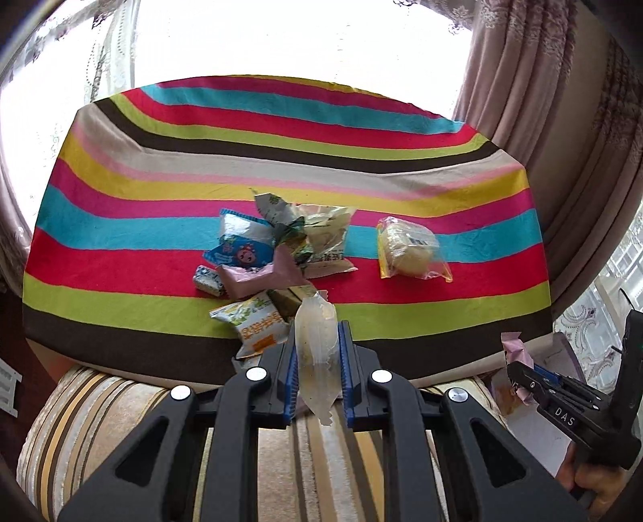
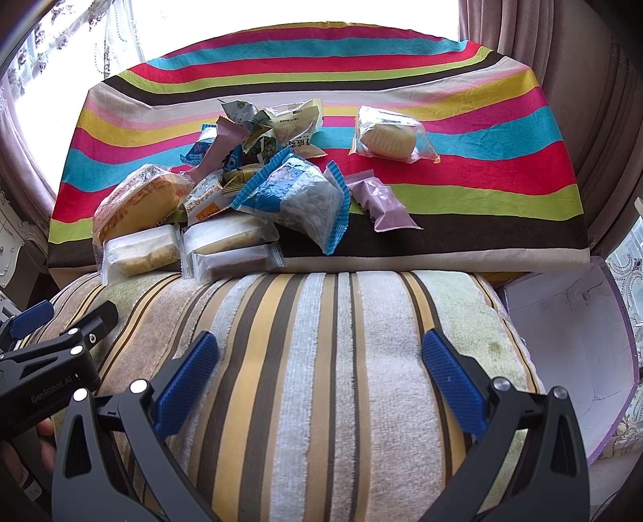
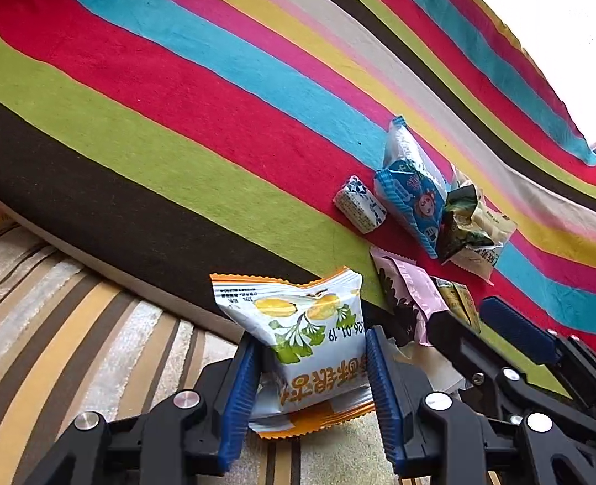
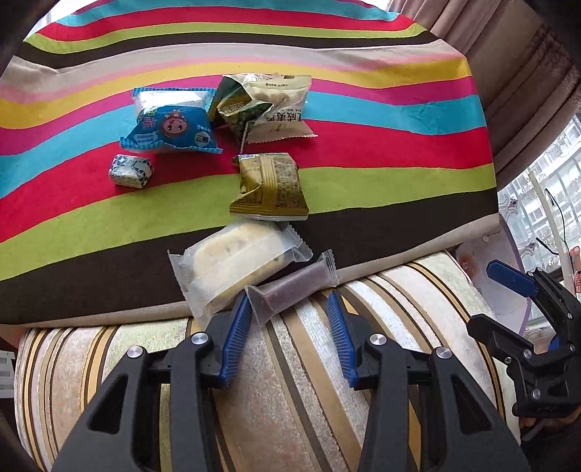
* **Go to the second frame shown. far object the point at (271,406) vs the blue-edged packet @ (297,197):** blue-edged packet @ (297,197)
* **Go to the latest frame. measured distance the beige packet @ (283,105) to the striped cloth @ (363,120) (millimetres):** 124
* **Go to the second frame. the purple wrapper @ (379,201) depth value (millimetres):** 187
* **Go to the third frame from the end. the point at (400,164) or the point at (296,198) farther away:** point at (400,164)
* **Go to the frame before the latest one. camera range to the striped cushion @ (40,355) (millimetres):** 87
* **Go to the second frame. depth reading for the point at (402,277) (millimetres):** 161
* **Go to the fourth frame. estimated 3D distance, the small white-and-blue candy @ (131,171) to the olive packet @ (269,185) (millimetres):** 106
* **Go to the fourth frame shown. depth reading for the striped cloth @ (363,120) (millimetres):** 242
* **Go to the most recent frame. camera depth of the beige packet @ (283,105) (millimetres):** 173
